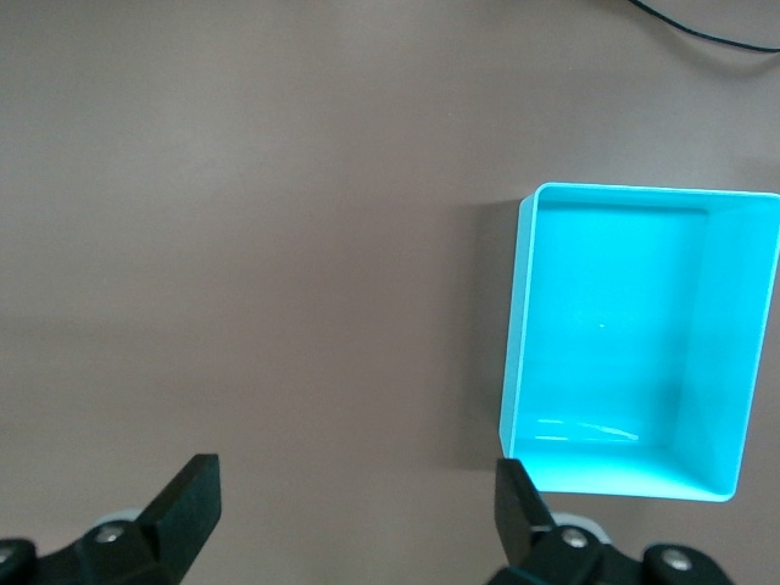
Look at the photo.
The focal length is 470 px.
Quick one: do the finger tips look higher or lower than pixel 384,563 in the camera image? The finger tips are higher in the camera image.
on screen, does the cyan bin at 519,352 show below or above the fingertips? The cyan bin at 519,352 appears above the fingertips in the photo.
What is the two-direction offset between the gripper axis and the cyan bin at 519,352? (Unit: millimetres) Move the gripper 144 millimetres right and 37 millimetres down.
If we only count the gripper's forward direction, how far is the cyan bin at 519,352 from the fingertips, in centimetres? About 32 centimetres along the axis.
